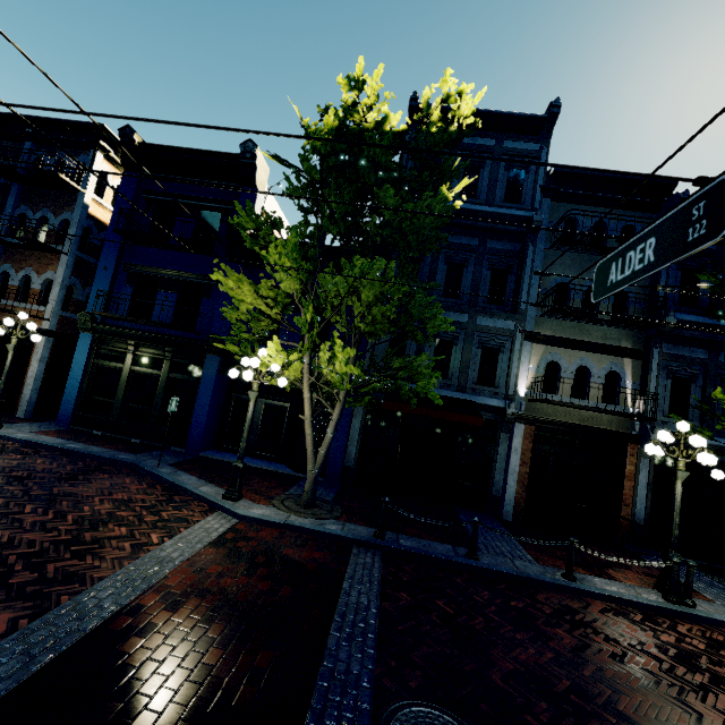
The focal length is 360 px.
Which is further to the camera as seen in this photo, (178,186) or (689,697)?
(178,186)

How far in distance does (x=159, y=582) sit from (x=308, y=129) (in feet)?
25.8

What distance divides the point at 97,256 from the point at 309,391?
13330 mm

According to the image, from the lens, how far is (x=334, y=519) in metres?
8.66

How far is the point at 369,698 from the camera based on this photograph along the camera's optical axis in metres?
3.74

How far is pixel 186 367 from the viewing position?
13281mm

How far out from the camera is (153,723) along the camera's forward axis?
10.1 feet

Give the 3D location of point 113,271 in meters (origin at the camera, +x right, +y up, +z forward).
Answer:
(-9.46, 3.47, 13.79)

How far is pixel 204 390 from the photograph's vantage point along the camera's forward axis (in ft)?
42.1

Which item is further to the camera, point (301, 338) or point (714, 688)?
point (301, 338)

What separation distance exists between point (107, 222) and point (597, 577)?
69.5ft

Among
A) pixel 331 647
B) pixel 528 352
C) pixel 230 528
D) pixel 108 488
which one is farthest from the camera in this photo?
pixel 528 352

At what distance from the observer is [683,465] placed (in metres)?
7.96

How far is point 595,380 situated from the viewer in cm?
1232

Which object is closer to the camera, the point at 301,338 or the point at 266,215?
the point at 266,215

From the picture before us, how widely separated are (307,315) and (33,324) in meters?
9.83

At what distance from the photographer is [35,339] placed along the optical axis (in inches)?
447

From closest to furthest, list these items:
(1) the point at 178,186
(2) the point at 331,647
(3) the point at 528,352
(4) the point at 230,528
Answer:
(2) the point at 331,647, (4) the point at 230,528, (3) the point at 528,352, (1) the point at 178,186

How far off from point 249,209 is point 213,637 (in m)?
9.11

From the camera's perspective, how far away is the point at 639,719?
414 centimetres

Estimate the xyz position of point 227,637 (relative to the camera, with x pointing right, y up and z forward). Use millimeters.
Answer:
(-1586, -3218, 4246)

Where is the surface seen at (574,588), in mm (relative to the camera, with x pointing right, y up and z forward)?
(4205, -4474, 7176)

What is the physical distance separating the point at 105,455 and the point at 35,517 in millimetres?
4367
